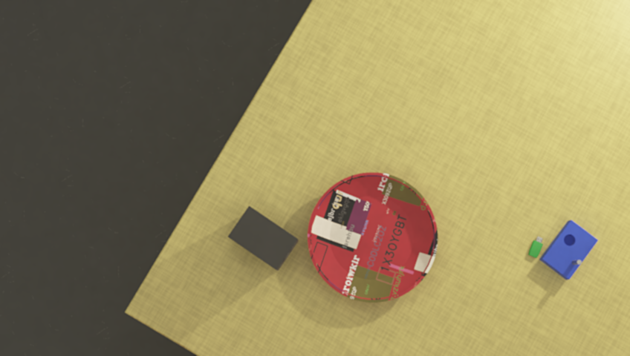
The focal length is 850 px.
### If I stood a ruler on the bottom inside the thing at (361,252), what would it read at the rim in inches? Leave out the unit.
0.7

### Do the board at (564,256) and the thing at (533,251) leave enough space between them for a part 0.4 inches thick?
No

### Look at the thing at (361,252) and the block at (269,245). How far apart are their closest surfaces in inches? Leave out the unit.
0.5

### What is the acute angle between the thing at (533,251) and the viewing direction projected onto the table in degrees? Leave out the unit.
22

